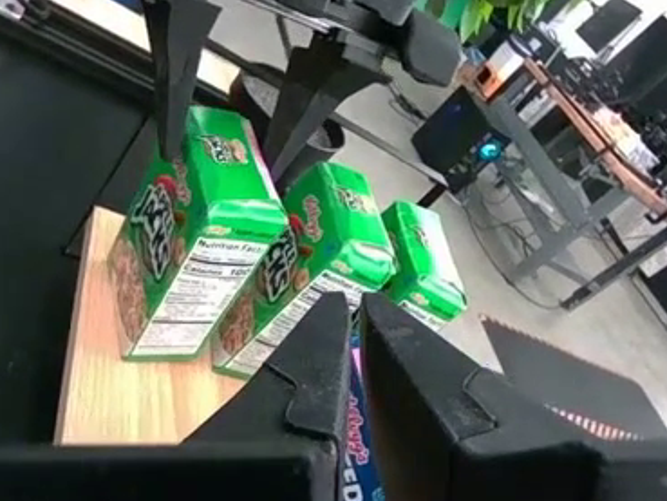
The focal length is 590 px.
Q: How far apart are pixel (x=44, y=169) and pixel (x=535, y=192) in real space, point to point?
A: 338.3 cm.
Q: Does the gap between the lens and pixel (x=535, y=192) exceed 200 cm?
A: Yep.
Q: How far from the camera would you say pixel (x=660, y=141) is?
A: 327.6 cm.
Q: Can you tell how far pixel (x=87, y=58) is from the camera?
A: 52.6 cm.
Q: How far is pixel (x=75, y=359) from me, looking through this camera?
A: 29.5 cm.
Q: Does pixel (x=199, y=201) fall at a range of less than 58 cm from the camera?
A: Yep.
